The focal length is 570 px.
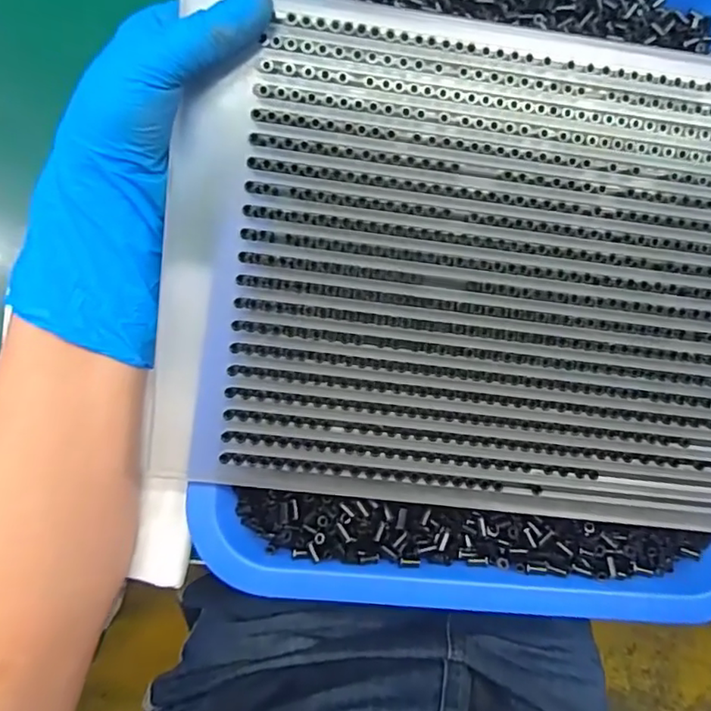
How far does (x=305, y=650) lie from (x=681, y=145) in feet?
1.309

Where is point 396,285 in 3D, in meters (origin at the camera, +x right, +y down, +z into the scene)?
(0.020, -0.033, 0.266)

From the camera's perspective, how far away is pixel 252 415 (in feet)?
0.908

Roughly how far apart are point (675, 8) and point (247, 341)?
33.1cm

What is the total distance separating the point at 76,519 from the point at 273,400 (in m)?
0.104

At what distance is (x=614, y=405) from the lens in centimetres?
26.6

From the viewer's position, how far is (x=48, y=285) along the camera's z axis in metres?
0.262

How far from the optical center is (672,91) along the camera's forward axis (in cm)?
24.7

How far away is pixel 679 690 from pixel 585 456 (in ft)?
3.660

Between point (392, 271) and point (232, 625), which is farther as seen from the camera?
point (232, 625)

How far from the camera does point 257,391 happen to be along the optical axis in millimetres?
275

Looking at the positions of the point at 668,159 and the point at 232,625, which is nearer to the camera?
the point at 668,159

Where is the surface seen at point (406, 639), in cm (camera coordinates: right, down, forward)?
(3.9, 20.4, 41.6)

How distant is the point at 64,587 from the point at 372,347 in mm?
174

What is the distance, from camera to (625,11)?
0.312m

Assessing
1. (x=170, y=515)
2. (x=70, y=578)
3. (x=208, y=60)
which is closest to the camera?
(x=208, y=60)

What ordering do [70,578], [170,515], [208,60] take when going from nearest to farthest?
[208,60], [70,578], [170,515]

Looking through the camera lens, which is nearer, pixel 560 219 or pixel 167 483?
pixel 560 219

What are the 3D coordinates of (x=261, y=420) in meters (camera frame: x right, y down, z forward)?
(-0.043, 0.030, 0.278)

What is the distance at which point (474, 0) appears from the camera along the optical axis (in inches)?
12.65

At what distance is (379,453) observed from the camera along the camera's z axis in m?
0.277

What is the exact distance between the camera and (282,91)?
0.837ft

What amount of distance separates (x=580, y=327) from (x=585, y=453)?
0.063 meters
